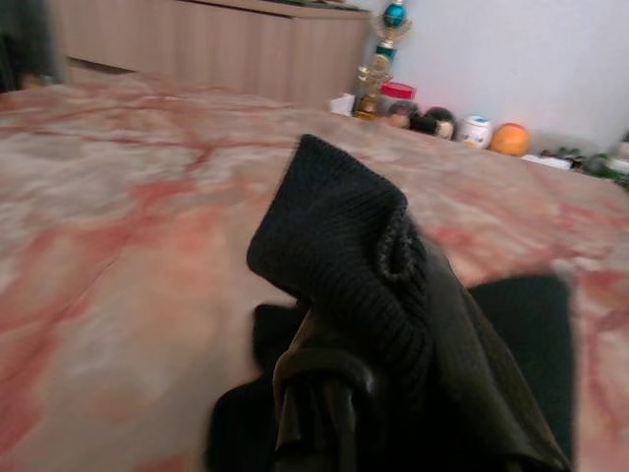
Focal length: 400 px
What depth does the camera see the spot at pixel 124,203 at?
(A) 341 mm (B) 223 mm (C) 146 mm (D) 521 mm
A
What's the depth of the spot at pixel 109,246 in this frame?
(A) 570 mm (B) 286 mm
B
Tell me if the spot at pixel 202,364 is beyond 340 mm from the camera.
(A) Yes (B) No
B
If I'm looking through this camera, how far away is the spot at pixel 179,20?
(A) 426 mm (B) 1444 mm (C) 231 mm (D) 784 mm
D
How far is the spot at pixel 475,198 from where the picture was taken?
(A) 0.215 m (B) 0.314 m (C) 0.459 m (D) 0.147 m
C
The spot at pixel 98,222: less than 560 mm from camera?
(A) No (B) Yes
B
